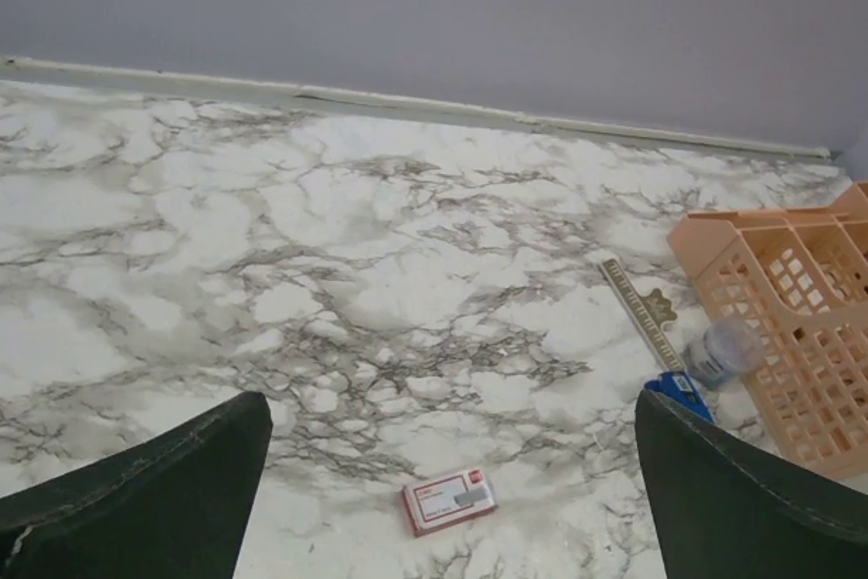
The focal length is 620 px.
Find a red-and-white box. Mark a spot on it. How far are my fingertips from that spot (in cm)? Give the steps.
Where the fingertips would meet: pixel (450, 405), depth: about 14.9 cm
Red-and-white box: pixel (451, 498), depth: about 47.9 cm
Ahead = object depth - fingertip depth = 47.9 - 14.9 = 33.0 cm
Right of the fingertips: about -1.6 cm
Down from the fingertips: about 11.4 cm
Total distance = sqrt(ahead^2 + right^2 + down^2) = sqrt(33.0^2 + (-1.6)^2 + 11.4^2) = 35.0 cm
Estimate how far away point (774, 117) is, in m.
0.893
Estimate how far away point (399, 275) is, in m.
0.593
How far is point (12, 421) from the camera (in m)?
0.429
